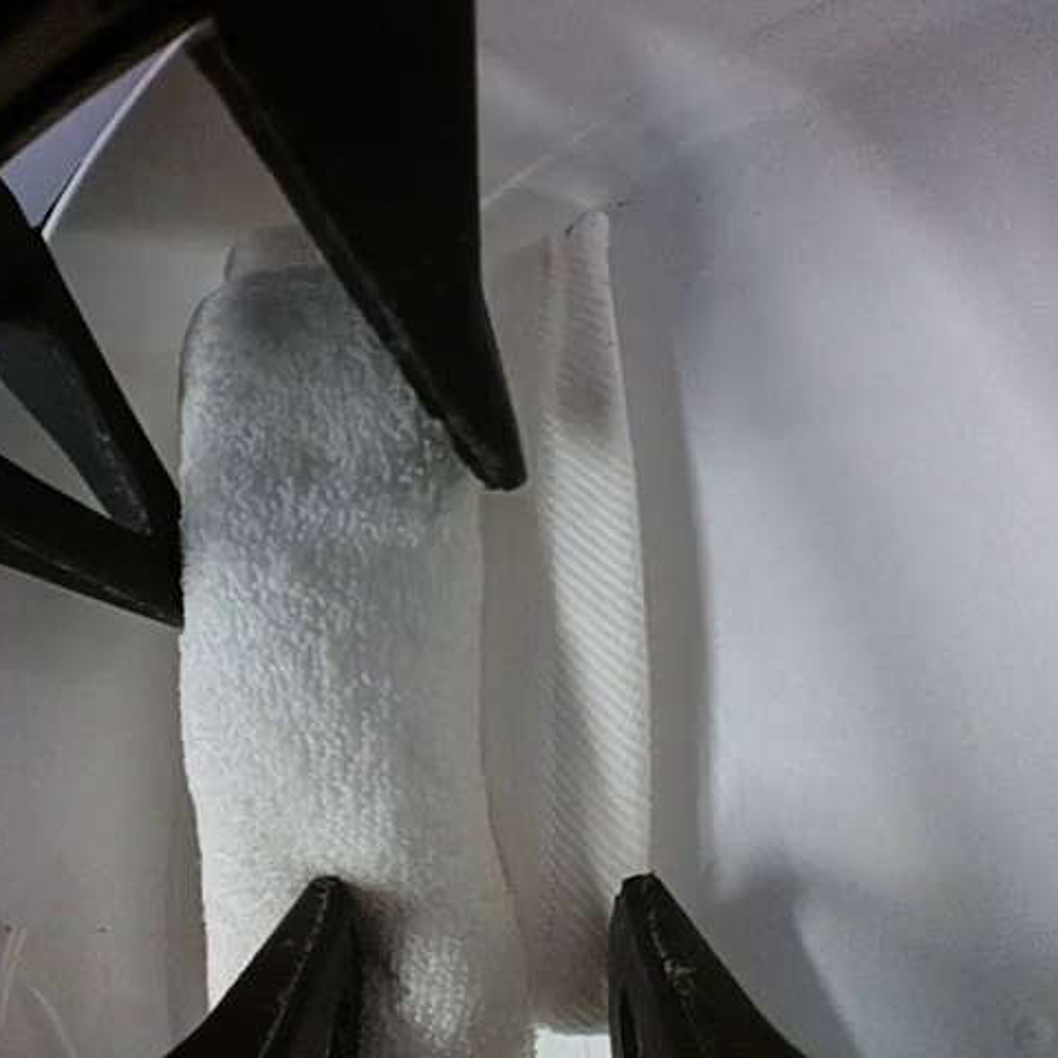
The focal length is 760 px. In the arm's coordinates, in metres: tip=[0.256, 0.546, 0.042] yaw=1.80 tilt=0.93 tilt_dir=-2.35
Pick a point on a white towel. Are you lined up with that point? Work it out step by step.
White towel: pixel (333, 563)
Going straight down, the gripper lands at: (485, 913)
Error right in the image ≈ -0.011 m
Error up in the image ≈ 0.048 m
Image right, in the arm's axes = (cos(yaw), sin(yaw)) = (cos(1.80), sin(1.80)) = (-0.227, 0.974)
Image up, in the arm's axes = (-sin(yaw), cos(yaw)) = (-0.974, -0.227)
Move = error right × image right + error up × image up = -0.011 × (-0.227, 0.974) + 0.048 × (-0.974, -0.227) = (-0.044, -0.022) m
Target = tip + move = (0.256, 0.546) + (-0.044, -0.022) = (0.212, 0.524) m
Length of the move = √((-0.044)² + (-0.022)²) = 0.049 m
Lined up (within 0.02 m)? 0.049 ≥ 0.02, so no
